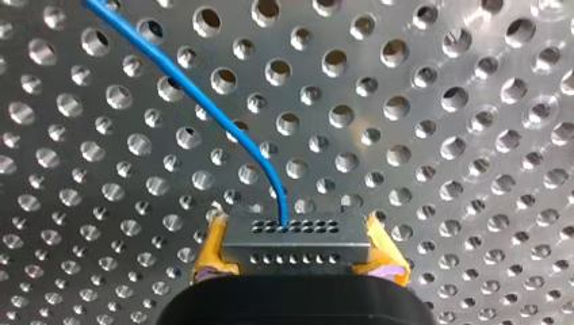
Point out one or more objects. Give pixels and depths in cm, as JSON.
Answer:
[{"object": "connector", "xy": [295, 239], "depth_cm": 11.5}]

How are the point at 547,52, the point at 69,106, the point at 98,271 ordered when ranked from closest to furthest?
1. the point at 547,52
2. the point at 69,106
3. the point at 98,271

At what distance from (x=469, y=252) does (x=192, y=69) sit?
143 mm

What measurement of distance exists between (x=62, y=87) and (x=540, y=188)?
0.19 meters

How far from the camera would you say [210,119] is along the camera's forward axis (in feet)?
0.51

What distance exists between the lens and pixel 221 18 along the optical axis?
13.4cm

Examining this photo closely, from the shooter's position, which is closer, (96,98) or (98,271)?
(96,98)

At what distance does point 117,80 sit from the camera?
14.8cm

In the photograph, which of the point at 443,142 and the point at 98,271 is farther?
the point at 98,271

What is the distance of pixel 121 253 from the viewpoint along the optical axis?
196 millimetres

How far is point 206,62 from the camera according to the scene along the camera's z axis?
14.3cm

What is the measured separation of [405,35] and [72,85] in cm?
11.9

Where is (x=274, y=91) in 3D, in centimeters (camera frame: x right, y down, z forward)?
(-0.5, -3.0, 14.8)

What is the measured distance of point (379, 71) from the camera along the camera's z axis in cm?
14.2

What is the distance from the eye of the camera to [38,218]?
7.32 inches

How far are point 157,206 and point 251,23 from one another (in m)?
0.09

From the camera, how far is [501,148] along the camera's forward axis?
0.517 feet

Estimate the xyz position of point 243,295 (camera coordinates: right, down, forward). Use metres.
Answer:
(-0.009, 0.024, 0.079)
